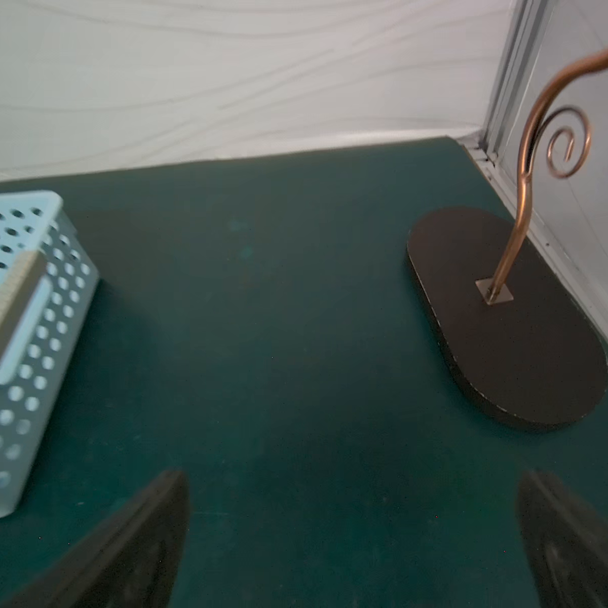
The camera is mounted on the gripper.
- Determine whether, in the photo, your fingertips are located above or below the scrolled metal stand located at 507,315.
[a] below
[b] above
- [a]
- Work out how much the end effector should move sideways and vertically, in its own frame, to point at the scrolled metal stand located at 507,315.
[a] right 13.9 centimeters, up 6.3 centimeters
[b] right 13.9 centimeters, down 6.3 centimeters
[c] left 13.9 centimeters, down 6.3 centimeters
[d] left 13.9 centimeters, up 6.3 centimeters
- [b]
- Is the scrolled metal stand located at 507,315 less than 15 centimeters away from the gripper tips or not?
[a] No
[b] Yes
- [a]
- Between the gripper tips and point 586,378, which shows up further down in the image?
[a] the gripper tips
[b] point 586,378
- [a]
